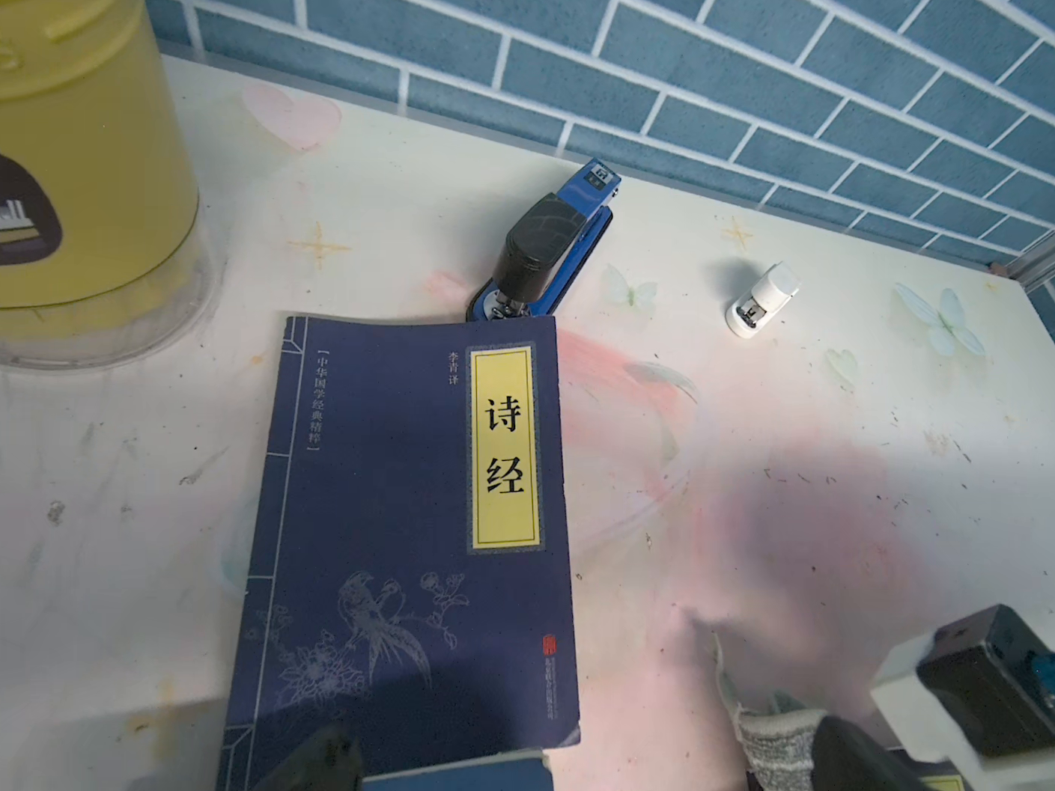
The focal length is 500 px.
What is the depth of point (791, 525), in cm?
31.6
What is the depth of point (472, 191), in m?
0.33
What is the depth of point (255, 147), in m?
0.28
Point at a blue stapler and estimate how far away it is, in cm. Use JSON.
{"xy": [552, 239], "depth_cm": 25.6}
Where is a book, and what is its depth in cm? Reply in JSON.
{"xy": [408, 628], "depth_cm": 20.5}
